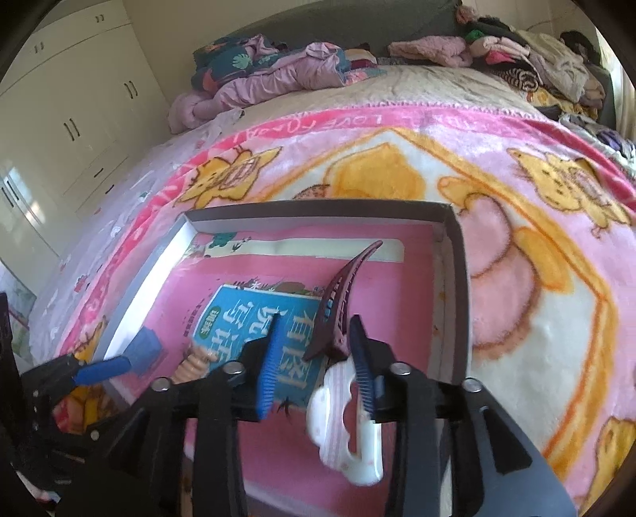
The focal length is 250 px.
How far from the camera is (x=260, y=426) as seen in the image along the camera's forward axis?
133 mm

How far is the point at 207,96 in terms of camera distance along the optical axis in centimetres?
104.8

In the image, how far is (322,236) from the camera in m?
0.226

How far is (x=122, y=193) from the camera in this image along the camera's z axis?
0.730 meters

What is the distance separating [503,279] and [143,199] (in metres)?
0.743

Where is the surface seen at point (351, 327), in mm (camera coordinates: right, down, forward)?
(17, 30, 110)

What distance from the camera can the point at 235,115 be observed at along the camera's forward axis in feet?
2.800

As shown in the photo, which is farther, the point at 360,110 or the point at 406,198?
the point at 360,110

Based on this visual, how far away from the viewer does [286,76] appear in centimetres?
88.2

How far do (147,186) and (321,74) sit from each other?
0.781 metres

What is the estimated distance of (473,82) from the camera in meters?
0.579

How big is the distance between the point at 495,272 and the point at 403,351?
10.1cm

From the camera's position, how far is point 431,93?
1.728ft

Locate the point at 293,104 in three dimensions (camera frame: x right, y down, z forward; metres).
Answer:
(-0.081, -0.570, 0.753)

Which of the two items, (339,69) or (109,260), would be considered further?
(339,69)

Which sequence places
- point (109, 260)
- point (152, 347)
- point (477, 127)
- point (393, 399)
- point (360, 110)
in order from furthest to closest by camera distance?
1. point (360, 110)
2. point (109, 260)
3. point (477, 127)
4. point (152, 347)
5. point (393, 399)

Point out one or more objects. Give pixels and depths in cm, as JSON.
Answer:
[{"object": "dark red curved hair clip", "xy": [342, 305], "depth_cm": 15.6}]

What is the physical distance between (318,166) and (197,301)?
0.775 feet
